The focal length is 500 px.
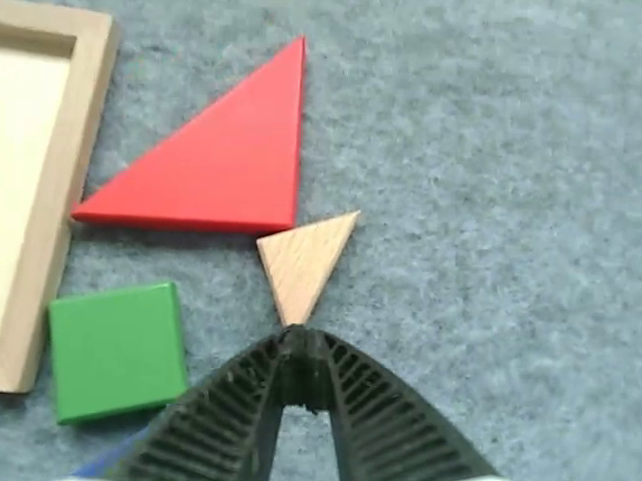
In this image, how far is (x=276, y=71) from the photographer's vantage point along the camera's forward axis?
0.559 feet

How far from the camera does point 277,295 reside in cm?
15.2

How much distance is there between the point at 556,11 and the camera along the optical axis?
0.636ft

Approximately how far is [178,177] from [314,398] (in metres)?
0.084

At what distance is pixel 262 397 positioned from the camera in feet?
0.323

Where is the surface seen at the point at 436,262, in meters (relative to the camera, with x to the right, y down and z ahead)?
(0.039, 0.007, 0.168)

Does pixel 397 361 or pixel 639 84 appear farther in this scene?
pixel 639 84

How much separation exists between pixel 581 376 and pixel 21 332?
0.171 m

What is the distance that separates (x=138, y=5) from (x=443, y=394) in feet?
0.558

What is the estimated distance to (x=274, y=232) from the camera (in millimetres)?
159

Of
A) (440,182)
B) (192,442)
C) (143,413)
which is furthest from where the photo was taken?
(440,182)

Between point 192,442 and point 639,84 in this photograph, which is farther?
point 639,84

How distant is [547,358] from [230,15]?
162 millimetres

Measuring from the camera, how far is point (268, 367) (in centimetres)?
10.9

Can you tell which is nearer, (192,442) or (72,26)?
(192,442)

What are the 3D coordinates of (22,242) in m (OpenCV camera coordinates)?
(-0.091, 0.001, 0.159)

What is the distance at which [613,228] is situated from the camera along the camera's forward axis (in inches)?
6.88

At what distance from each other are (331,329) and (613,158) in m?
0.121

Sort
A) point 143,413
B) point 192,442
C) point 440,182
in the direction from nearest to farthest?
point 192,442, point 143,413, point 440,182

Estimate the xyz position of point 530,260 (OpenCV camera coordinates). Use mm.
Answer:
(72, 7, 170)

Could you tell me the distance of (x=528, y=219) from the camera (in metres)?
0.174

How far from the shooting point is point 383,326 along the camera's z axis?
16.2 centimetres

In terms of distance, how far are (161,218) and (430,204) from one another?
0.088 metres
